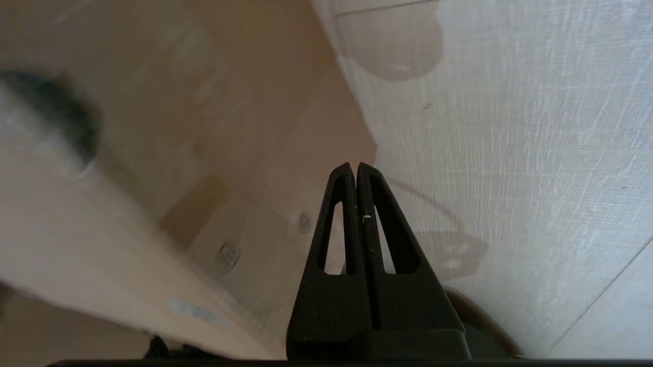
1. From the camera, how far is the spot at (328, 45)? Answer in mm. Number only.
211
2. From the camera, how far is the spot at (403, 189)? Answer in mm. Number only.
313
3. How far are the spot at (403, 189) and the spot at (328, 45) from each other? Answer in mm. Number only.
156
